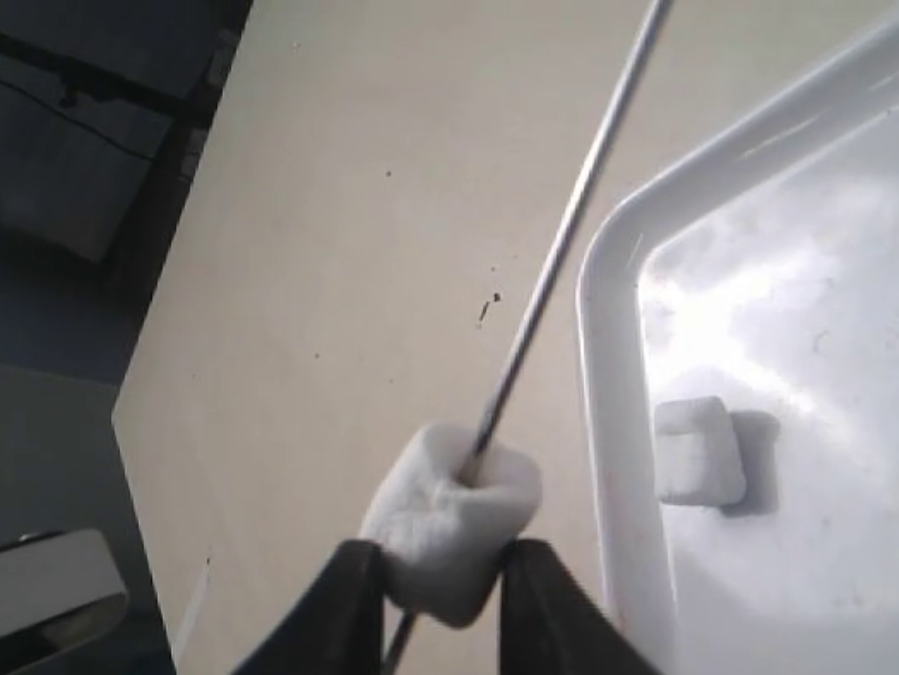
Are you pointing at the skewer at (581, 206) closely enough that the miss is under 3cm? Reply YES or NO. NO
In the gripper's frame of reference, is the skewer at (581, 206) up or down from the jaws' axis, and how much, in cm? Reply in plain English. Move 2.6cm up.
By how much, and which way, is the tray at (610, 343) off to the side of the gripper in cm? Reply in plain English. Something like 5.1cm to the right.
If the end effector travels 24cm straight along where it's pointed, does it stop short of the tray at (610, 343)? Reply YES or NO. NO
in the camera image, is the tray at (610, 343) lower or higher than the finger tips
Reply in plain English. The tray at (610, 343) is higher in the camera image.
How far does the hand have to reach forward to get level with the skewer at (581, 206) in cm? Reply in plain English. 18.3cm forward.
